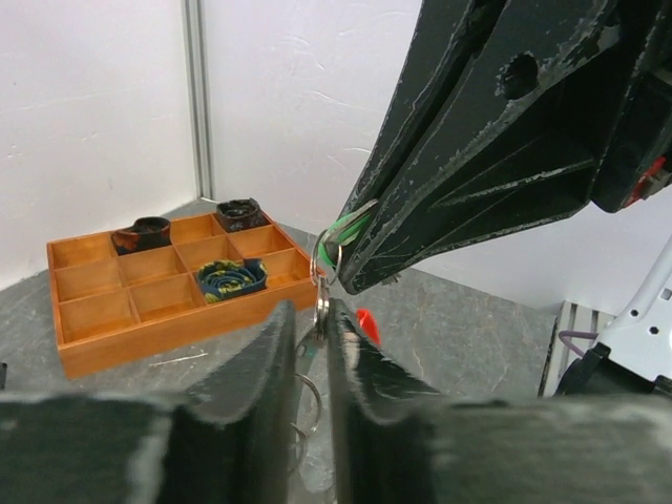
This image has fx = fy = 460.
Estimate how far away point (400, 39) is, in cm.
66.3
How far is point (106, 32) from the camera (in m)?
0.708
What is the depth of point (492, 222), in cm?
14.4
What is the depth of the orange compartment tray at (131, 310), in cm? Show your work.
Physical size ≈ 34.6 cm
Opposite edges: (53, 311), (308, 260)
Size in pixels = √((308 − 53)² + (311 − 260)²) = 260 px
Depth = focal length × physical size / size in pixels = 460 × 34.6 / 260 = 61.2 cm
